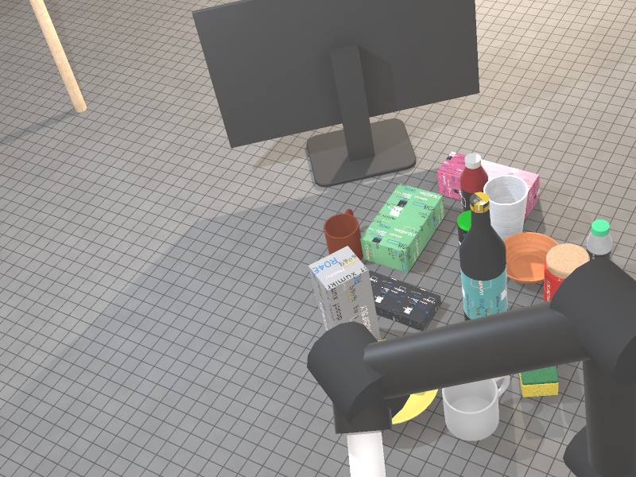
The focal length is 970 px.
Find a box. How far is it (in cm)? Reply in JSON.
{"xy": [402, 227], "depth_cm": 184.2}
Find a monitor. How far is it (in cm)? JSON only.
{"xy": [337, 74], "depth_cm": 191.5}
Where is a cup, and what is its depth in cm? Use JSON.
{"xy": [509, 214], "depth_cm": 178.5}
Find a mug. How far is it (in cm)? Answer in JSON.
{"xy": [343, 233], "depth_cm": 190.1}
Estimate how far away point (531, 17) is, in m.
2.357
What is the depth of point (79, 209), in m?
2.122
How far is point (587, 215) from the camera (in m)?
1.869
